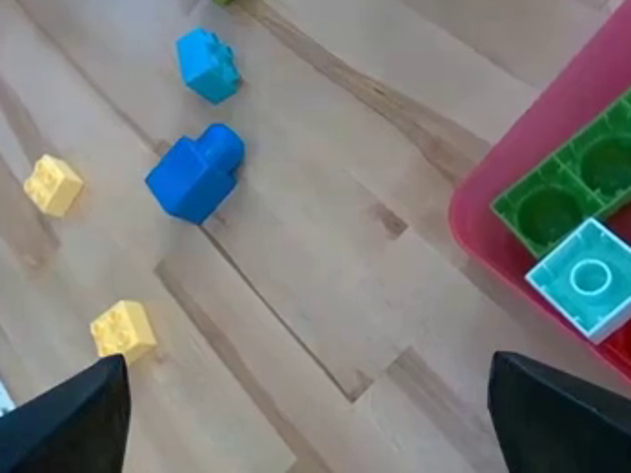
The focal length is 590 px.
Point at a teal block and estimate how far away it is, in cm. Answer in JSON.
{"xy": [593, 277], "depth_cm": 21.0}
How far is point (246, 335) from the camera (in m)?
0.348
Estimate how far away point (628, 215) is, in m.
0.254
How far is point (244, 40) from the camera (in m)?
0.377
